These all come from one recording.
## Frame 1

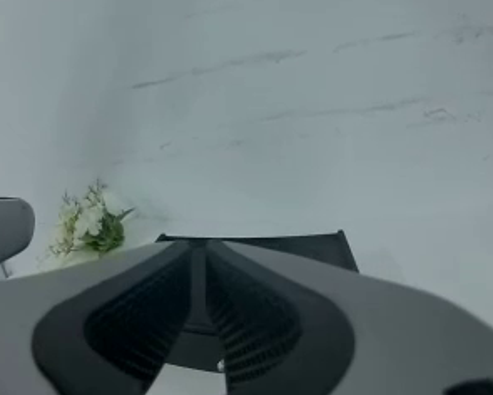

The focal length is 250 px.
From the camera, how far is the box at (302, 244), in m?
Approximately 0.311 m
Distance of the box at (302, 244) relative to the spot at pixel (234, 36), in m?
Approximately 0.328 m
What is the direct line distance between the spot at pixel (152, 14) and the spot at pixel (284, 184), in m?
Approximately 0.399 m
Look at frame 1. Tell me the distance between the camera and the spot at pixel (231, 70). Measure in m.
Approximately 0.385 m
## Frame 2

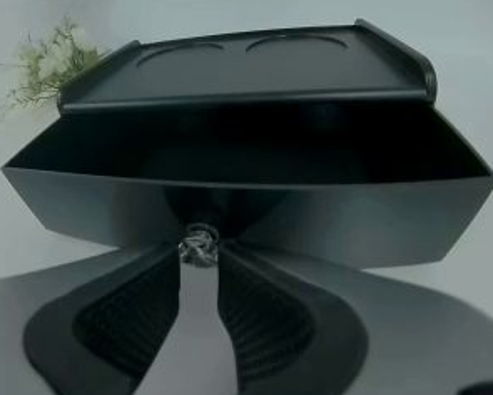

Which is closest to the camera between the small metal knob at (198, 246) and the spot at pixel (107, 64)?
The small metal knob at (198, 246)
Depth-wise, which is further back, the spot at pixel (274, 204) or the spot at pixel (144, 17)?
The spot at pixel (144, 17)
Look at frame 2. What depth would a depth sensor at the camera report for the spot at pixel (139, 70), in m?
Approximately 0.163 m
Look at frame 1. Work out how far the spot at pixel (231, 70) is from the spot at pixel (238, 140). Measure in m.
Approximately 0.119 m
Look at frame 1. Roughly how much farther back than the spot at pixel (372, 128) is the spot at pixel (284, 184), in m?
Approximately 0.069 m
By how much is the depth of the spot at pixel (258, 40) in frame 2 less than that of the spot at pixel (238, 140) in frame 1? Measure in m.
0.245 m
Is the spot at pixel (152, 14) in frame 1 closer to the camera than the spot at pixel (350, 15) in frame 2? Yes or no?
No
